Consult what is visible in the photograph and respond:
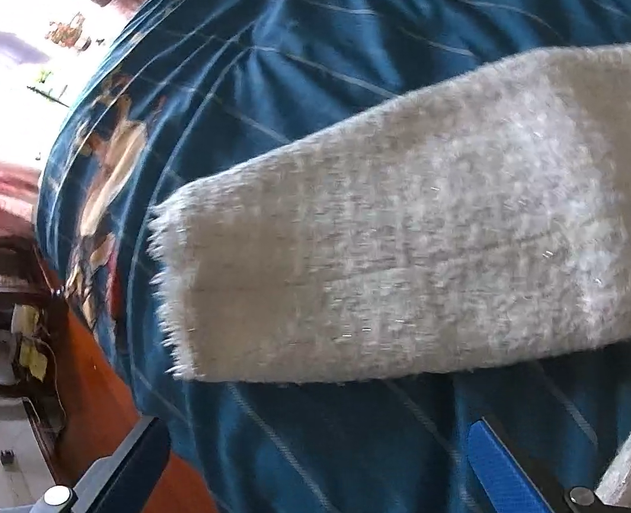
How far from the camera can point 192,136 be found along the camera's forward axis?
0.253 meters

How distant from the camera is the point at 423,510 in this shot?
0.140 metres

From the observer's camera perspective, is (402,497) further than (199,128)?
No

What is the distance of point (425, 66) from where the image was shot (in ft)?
0.675

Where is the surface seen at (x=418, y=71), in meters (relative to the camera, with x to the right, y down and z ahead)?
(0.064, -0.121, 0.207)

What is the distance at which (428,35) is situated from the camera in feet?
0.697

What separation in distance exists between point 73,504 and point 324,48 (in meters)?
0.286

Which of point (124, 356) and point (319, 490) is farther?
point (124, 356)

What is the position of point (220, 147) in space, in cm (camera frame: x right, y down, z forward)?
(-6.7, -7.9, 24.8)

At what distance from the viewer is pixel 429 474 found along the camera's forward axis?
146 millimetres

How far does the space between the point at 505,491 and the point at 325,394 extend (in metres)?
0.113

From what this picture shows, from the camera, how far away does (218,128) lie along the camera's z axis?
25.2 cm

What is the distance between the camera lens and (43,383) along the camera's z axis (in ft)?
3.855

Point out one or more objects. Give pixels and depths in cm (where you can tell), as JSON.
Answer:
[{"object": "blue bedspread", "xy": [344, 28], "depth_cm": 23.8}, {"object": "white sweater", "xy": [463, 218]}]

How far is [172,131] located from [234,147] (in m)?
0.064

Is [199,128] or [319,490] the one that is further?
[199,128]

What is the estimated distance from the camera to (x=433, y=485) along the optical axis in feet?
0.471
